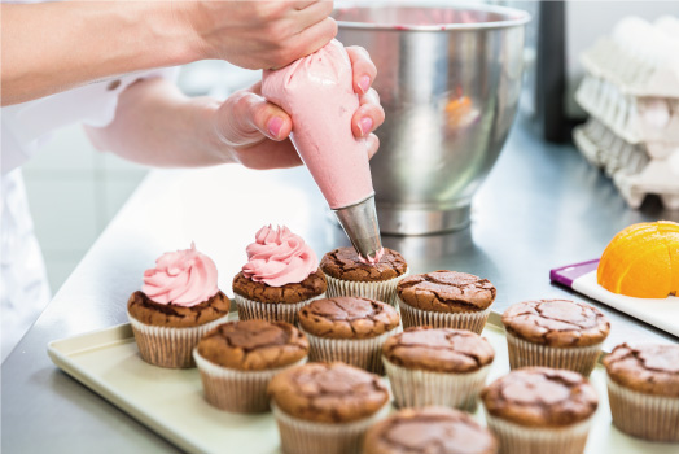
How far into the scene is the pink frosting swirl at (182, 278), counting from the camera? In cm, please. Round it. 89 cm
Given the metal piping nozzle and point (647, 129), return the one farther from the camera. point (647, 129)
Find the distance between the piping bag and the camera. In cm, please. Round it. 91 cm
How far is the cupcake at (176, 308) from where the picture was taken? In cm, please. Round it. 89 cm
